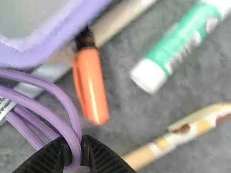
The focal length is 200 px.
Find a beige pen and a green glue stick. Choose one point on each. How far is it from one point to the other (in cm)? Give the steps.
Beige pen: pixel (168, 142), depth ≈ 14.1 cm
Green glue stick: pixel (177, 44), depth ≈ 12.3 cm
Gap in the image plane ≈ 6.3 cm
Depth gap = 14.1 − 12.3 = 1.8 cm
Straight-line distance = √(gap in the image plane² + depth gap²) = √(6.3² + 1.8²) = 6.6 cm
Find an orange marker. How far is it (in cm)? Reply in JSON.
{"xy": [90, 89], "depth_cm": 11.1}
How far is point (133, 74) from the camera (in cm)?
13.0
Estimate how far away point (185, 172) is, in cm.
15.5
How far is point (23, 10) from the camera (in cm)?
12.5
